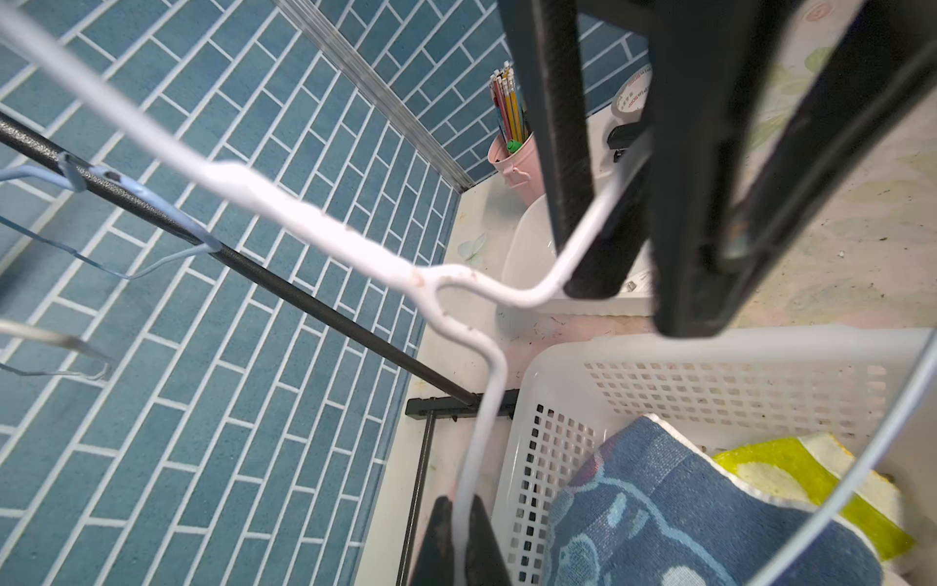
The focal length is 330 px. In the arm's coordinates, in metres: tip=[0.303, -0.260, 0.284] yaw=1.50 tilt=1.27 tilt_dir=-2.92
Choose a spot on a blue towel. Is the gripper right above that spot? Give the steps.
Blue towel: pixel (655, 517)
Spot straight below the gripper: (672, 555)
Offset right in the image ≈ -0.004 m
Offset up in the image ≈ 0.021 m
Image right, in the arm's axes = (cos(yaw), sin(yaw)) = (cos(1.50), sin(1.50)) = (0.071, 0.997)
Image up, in the arm's axes = (-sin(yaw), cos(yaw)) = (-0.997, 0.071)
Move = offset right · image right + offset up · image up = -0.004 · (0.071, 0.997) + 0.021 · (-0.997, 0.071) = (-0.021, -0.002) m
Target = tip + move = (0.303, -0.260) + (-0.021, -0.002) = (0.282, -0.262) m
Distance to move = √((-0.021)² + (-0.002)²) = 0.021 m
Lined up (within 0.02 m)? 0.021 ≥ 0.02, so no
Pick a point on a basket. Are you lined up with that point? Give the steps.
Basket: pixel (740, 387)
Spot straight below the gripper: (672, 555)
Offset right in the image ≈ 0.075 m
Offset up in the image ≈ 0.079 m
Image right, in the arm's axes = (cos(yaw), sin(yaw)) = (cos(1.50), sin(1.50)) = (0.071, 0.997)
Image up, in the arm's axes = (-sin(yaw), cos(yaw)) = (-0.997, 0.071)
Move = offset right · image right + offset up · image up = 0.075 · (0.071, 0.997) + 0.079 · (-0.997, 0.071) = (-0.073, 0.080) m
Target = tip + move = (0.303, -0.260) + (-0.073, 0.080) = (0.230, -0.180) m
Distance to move = √((-0.073)² + 0.080²) = 0.108 m
Lined up (within 0.02 m)? 0.108 ≥ 0.02, so no
